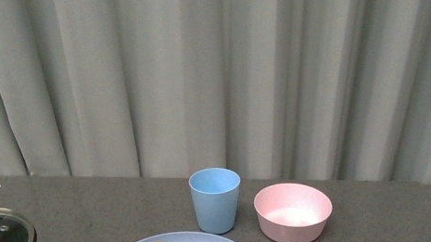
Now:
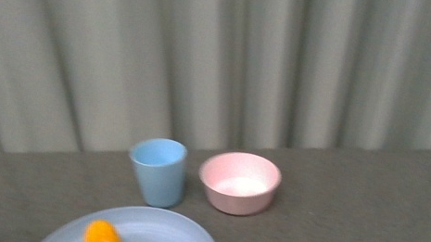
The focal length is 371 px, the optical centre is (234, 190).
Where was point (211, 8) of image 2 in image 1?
[269, 46]
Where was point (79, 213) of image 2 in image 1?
[138, 235]
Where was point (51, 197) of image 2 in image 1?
[113, 218]
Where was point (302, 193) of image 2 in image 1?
[355, 225]
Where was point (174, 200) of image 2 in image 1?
[227, 227]
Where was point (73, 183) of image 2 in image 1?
[133, 206]
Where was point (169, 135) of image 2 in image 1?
[224, 164]
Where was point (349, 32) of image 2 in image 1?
[406, 67]
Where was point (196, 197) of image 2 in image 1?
[249, 225]
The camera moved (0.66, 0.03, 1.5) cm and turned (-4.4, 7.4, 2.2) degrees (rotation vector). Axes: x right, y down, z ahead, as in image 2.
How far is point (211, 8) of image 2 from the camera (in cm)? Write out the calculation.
In image 1: (269, 46)
Lens distortion: small
Corrected for the turn = (269, 46) rotated by (4.4, -7.4, -2.2) degrees = (215, 12)
Disparity in x = 215 − 211 = 4 px, too small to triangulate
Depth by eye ≈ 57.6 cm
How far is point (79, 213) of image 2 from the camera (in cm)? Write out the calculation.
In image 1: (138, 235)
Lens distortion: small
Corrected for the turn = (138, 235) rotated by (4.4, -7.4, -2.2) degrees = (87, 212)
Disparity in x = 87 − 79 = 8 px, too small to triangulate
Depth by eye ≈ 54.2 cm
